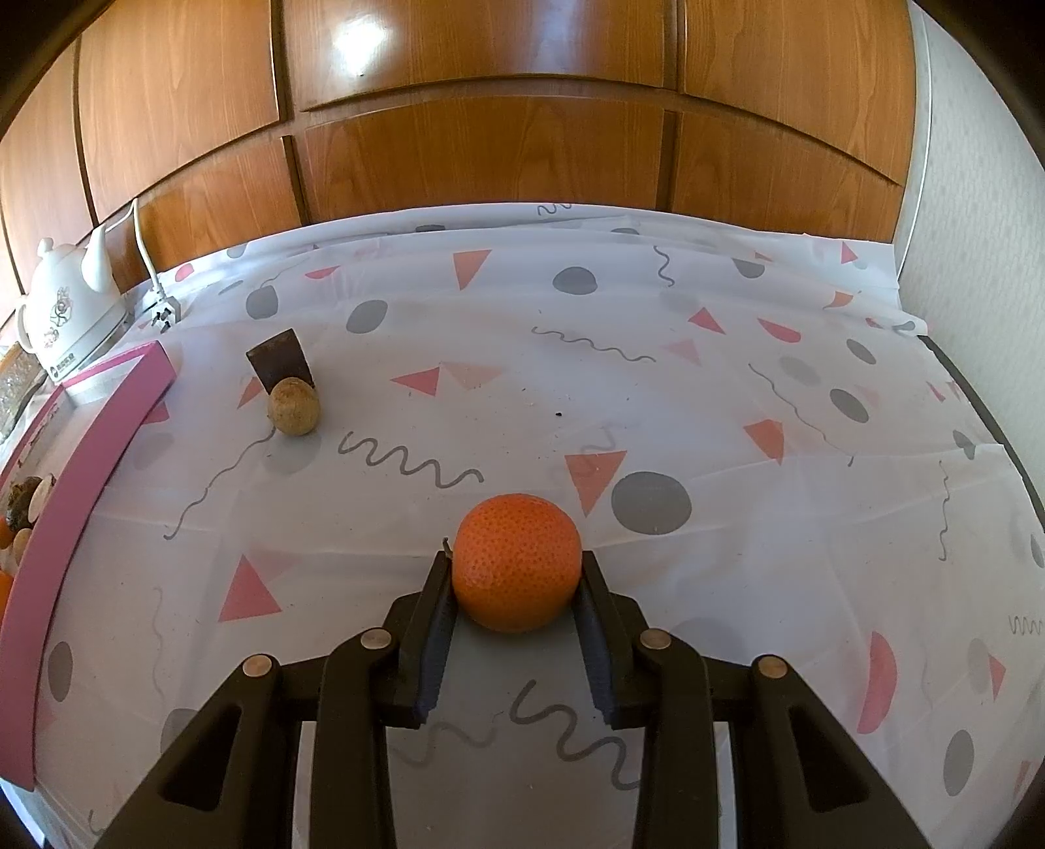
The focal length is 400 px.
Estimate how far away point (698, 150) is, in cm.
28.9
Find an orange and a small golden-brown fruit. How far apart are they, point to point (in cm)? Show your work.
Orange: at (516, 546), depth: about 9.7 cm
Small golden-brown fruit: at (292, 402), depth: about 15.5 cm
Gap in the image plane: about 10.7 cm
Depth gap = 15.5 - 9.7 = 5.8 cm
Straight-line distance = sqrt(gap in the image plane^2 + depth gap^2) = sqrt(10.7^2 + 5.8^2) = 12.2 cm
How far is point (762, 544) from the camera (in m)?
0.123
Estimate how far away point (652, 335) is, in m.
0.215
